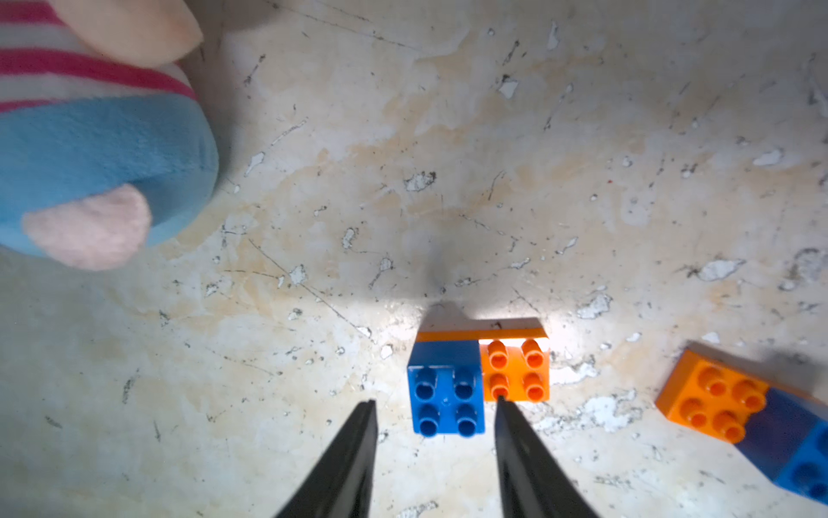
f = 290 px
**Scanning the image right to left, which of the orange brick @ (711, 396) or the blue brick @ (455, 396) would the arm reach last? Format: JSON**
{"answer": "the blue brick"}

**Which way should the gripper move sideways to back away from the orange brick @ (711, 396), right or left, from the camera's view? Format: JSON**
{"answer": "left"}

